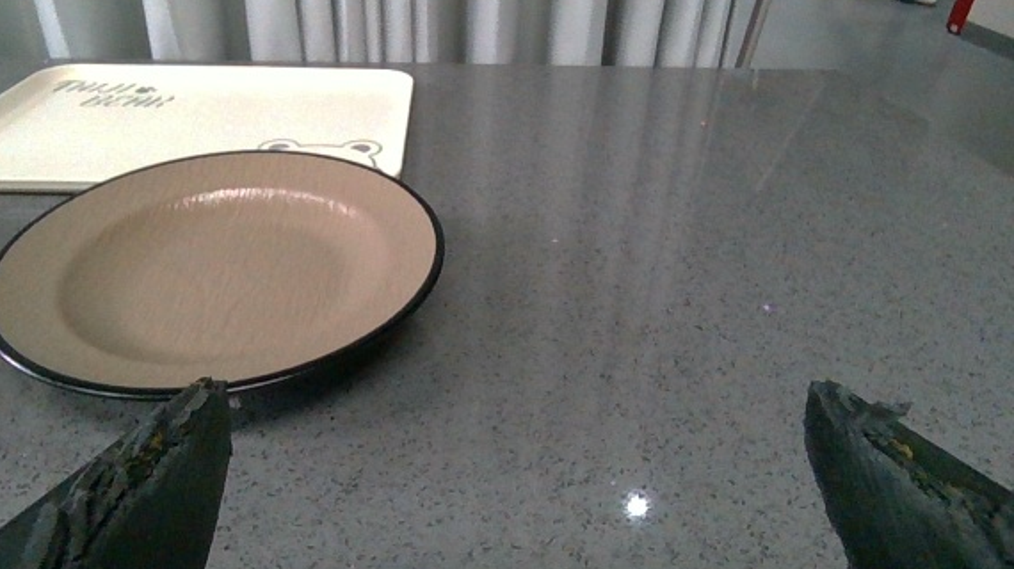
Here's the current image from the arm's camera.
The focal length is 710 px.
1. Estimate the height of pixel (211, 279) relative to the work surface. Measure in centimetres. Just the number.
2.1
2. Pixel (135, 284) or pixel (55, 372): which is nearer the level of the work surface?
pixel (135, 284)
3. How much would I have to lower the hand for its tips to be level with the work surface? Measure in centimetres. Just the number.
16.6
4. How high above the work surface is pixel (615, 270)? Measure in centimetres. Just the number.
0.0
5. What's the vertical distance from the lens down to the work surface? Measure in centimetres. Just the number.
23.7
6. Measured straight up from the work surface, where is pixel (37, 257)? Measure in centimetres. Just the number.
3.9
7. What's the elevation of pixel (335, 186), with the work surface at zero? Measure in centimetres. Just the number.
4.1
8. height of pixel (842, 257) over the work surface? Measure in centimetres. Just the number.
0.0
